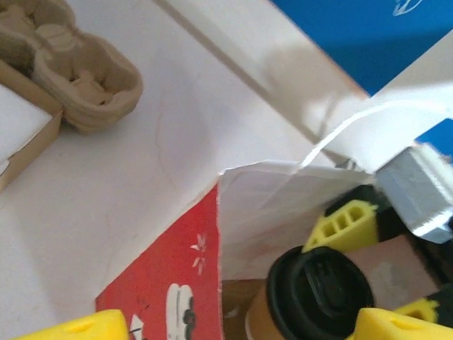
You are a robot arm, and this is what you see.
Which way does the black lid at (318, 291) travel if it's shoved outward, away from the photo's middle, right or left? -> right
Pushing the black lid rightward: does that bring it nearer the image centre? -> no
